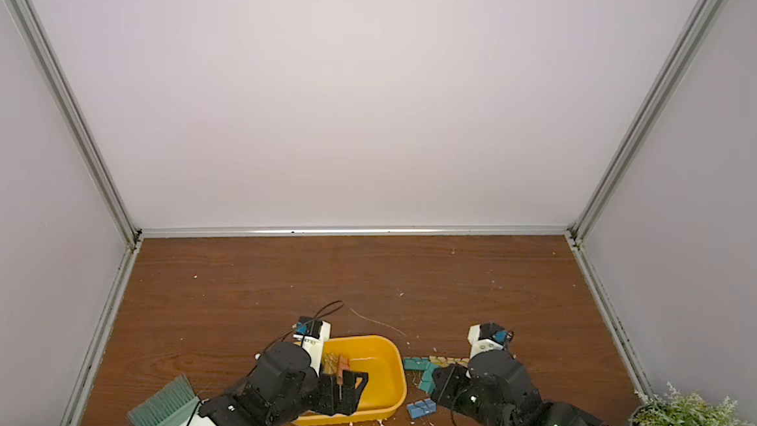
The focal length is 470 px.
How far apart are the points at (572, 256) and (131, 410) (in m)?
1.083
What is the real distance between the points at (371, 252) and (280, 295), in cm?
26.2
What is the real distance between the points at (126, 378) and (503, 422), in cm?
75.4
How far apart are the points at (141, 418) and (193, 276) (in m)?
0.368
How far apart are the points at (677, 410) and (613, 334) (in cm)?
34.3
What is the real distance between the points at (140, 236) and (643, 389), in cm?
125.1
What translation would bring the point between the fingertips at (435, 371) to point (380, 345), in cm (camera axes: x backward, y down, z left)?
-12.8, -2.6, 8.0
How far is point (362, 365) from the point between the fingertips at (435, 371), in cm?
21.4
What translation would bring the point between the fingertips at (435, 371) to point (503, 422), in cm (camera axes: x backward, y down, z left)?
22.8, 1.6, -3.2
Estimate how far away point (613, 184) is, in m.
1.119
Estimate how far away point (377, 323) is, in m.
1.063
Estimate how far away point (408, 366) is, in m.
0.965
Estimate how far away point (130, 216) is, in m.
1.250
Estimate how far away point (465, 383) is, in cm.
70.4
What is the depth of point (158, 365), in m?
0.999
